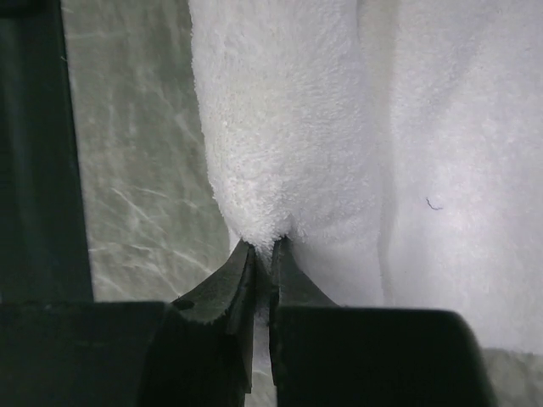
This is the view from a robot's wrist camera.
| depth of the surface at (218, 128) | 0.13 meters |
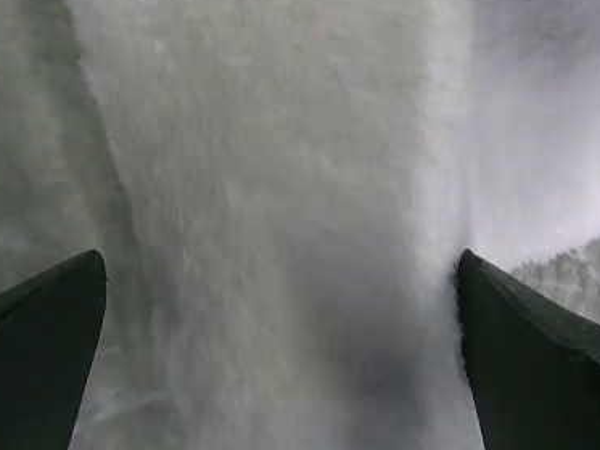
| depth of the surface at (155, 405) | 0.20 meters |
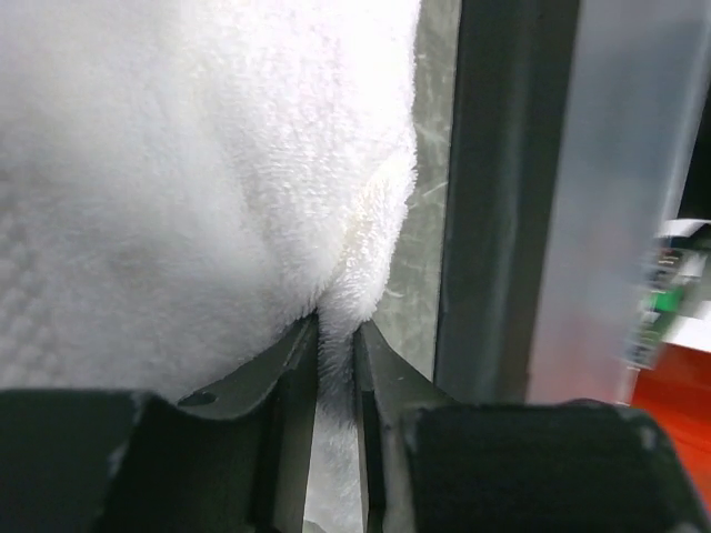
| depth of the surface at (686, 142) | 0.55 meters |
